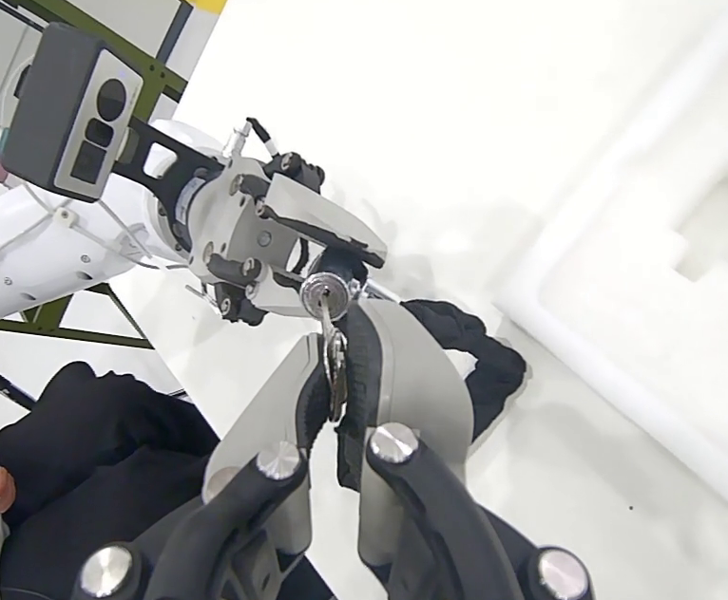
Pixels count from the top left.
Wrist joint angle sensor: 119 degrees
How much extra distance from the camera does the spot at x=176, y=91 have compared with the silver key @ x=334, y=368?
87.3 cm
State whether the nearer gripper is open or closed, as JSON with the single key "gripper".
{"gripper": "closed"}
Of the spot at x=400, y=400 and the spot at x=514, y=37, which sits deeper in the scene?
the spot at x=514, y=37
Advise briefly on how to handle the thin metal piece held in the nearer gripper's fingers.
Grip it firmly and keep it aligned.
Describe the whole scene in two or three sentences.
Two robot grippers meet over a white surface, the nearer one pinching a small metal key-like piece and the other holding a round metal cylinder that the piece points into. A black strap or cloth-like item lies on the surface beside them, with a white raised-edge object to the right. At the left are a white robot arm carrying a grey camera, a green frame, and what looks like someone in black clothing.
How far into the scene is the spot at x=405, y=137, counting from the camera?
37.4 cm
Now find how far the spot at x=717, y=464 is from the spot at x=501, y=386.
11.1 cm
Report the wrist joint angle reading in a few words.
119 degrees
